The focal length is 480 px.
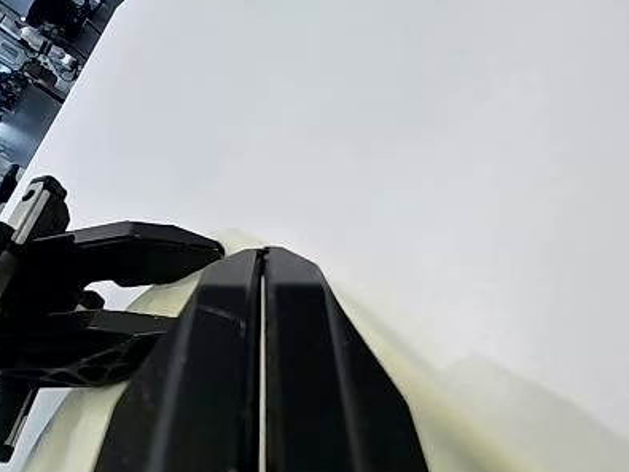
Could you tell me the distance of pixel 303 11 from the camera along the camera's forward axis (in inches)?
10.84

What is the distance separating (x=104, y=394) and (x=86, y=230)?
0.073 meters

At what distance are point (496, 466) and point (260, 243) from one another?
11.7 cm

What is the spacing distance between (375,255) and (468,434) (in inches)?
2.39

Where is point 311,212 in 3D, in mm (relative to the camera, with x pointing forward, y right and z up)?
(188, -1, 9)

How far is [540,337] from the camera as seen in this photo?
11.3cm

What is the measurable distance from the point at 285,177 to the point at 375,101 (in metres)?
0.048

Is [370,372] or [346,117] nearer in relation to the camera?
[370,372]

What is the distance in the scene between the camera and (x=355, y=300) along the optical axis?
0.154 metres

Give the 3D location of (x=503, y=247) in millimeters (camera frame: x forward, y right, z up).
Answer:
(130, 48, -3)

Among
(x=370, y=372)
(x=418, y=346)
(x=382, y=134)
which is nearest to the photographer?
(x=370, y=372)

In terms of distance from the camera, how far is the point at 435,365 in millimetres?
127

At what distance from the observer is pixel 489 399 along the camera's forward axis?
0.114 metres

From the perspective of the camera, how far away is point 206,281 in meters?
0.078

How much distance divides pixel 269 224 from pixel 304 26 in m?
0.129

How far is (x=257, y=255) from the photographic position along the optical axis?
0.298 feet

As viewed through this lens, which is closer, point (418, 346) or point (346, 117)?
point (418, 346)

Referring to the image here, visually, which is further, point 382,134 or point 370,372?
point 382,134

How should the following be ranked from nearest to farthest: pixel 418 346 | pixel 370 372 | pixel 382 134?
pixel 370 372 < pixel 418 346 < pixel 382 134

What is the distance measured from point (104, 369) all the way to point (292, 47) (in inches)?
7.45

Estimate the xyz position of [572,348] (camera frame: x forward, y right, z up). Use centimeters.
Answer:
(10.8, 5.4, -2.4)

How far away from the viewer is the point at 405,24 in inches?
7.93

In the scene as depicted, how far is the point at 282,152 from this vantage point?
0.718 ft
